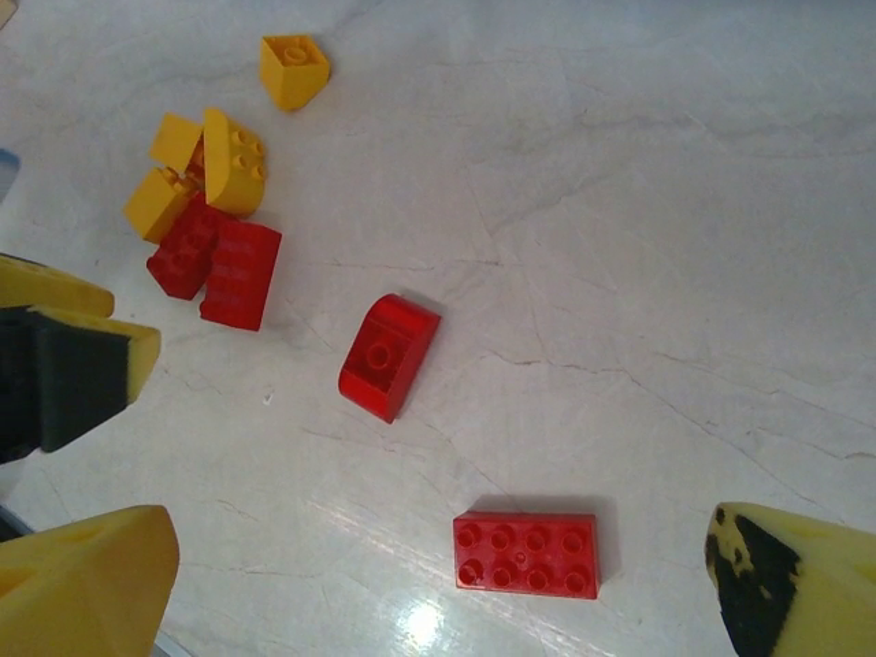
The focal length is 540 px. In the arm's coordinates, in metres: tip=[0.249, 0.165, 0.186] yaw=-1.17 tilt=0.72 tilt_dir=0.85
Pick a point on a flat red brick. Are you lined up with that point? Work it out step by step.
Flat red brick: pixel (527, 555)
Spot straight below the gripper: (570, 463)
Gap right in the picture ~ -0.019 m
Gap up in the picture ~ -0.039 m
Picture right, in the arm's axes = (cos(yaw), sin(yaw)) = (cos(-1.17), sin(-1.17)) = (0.390, -0.921)
Picture up, in the arm's axes = (-sin(yaw), cos(yaw)) = (0.921, 0.390)
Move = gap right * picture right + gap up * picture up = -0.019 * (0.390, -0.921) + (-0.039) * (0.921, 0.390) = (-0.043, 0.002) m
Goal = tip + move = (0.249, 0.165) + (-0.043, 0.002) = (0.206, 0.167) m
Distance to move = sqrt((-0.043)**2 + 0.002**2) = 0.043 m
Lined up (within 0.02 m)? 0.043 >= 0.02, so no
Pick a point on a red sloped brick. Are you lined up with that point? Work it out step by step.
Red sloped brick: pixel (388, 356)
Spot straight below the gripper: (570, 463)
Gap right in the picture ~ -0.086 m
Gap up in the picture ~ 0.053 m
Picture right, in the arm's axes = (cos(yaw), sin(yaw)) = (cos(-1.17), sin(-1.17)) = (0.390, -0.921)
Picture up, in the arm's axes = (-sin(yaw), cos(yaw)) = (0.921, 0.390)
Move = gap right * picture right + gap up * picture up = -0.086 * (0.390, -0.921) + 0.053 * (0.921, 0.390) = (0.015, 0.100) m
Goal = tip + move = (0.249, 0.165) + (0.015, 0.100) = (0.264, 0.265) m
Distance to move = sqrt(0.015**2 + 0.100**2) = 0.101 m
Lined up (within 0.02 m)? 0.101 >= 0.02, so no
